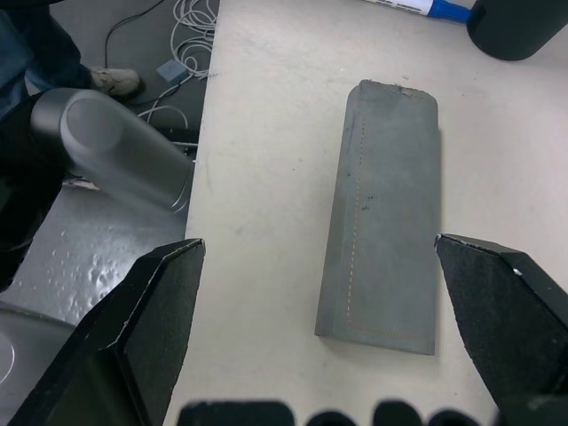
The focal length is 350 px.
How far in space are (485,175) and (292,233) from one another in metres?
0.14

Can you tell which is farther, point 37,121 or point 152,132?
point 152,132

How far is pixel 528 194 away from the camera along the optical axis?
8.96 inches

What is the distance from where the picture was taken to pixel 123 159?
1.235 feet

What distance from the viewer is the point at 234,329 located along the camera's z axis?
18.9 cm

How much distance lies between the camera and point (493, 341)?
0.08 m

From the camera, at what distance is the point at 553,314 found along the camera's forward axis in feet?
0.20

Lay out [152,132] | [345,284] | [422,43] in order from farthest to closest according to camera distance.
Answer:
[152,132], [422,43], [345,284]

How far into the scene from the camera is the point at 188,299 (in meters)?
0.09

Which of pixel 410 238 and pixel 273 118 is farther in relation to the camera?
pixel 273 118

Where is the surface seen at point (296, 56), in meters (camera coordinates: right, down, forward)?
(0.012, -0.114, 0.255)

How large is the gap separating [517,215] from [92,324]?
24.4 centimetres

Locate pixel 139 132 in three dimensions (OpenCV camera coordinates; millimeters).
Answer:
(-156, -89, 388)

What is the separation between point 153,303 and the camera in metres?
0.07

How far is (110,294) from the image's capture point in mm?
68

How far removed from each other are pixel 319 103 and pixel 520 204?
14.7 cm

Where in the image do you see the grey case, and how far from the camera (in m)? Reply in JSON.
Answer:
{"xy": [386, 217], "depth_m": 0.191}

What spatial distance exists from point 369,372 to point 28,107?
1.199 feet
